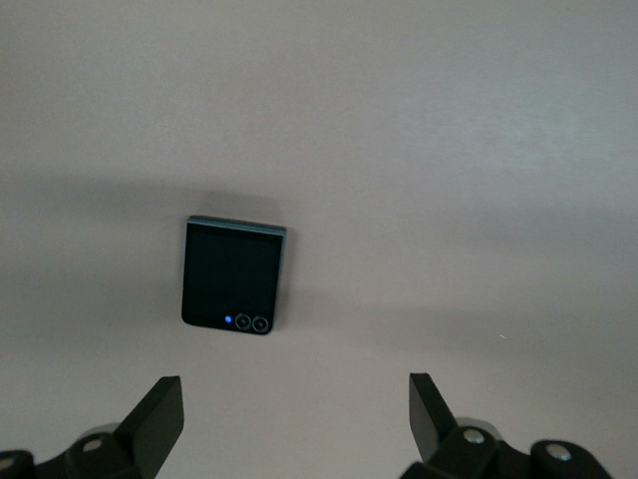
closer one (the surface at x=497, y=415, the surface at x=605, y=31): the surface at x=605, y=31
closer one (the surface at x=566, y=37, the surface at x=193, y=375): the surface at x=566, y=37
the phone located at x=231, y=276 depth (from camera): 28.1 cm
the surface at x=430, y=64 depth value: 26.4 cm
